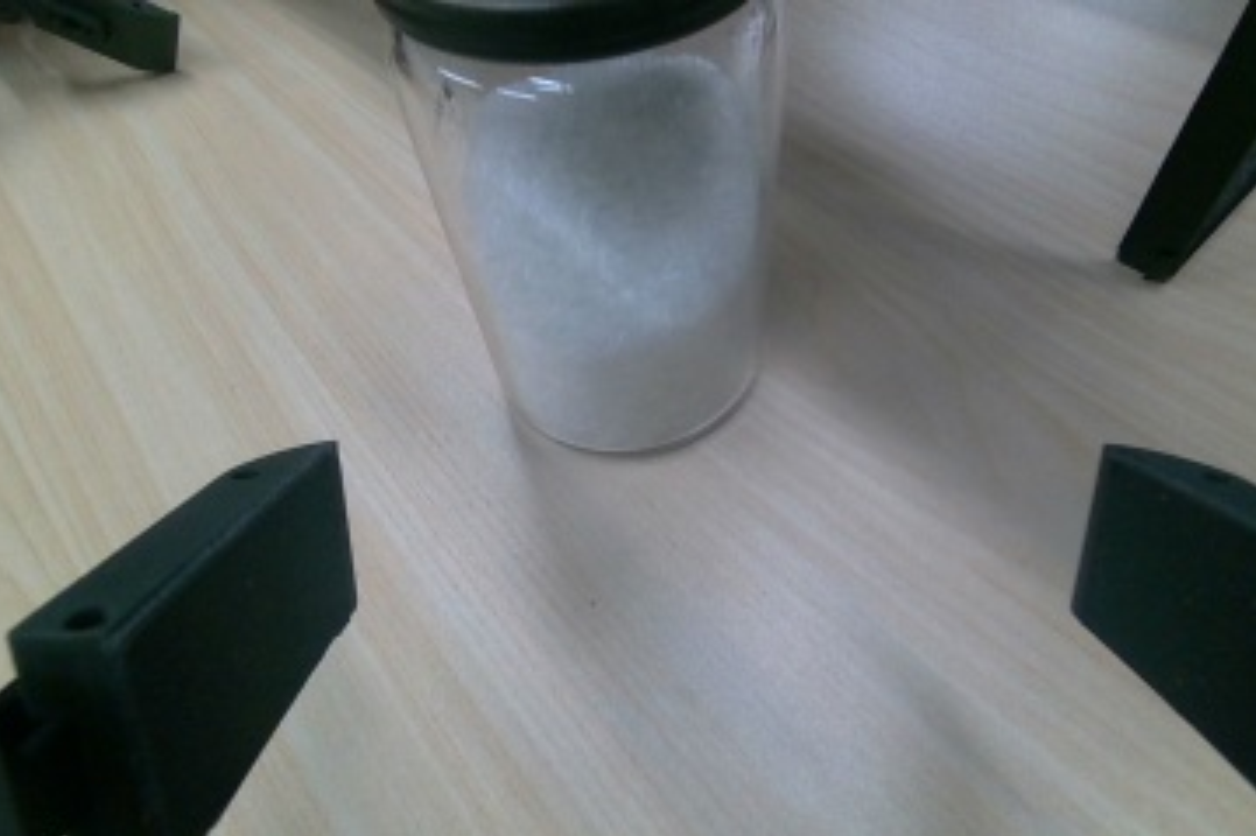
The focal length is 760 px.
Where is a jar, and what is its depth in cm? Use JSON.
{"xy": [593, 229], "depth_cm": 11.3}
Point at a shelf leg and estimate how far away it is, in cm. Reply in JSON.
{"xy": [1215, 145], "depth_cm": 15.1}
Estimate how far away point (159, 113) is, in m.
0.250
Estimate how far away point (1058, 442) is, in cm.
15.4
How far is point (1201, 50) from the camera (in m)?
0.243
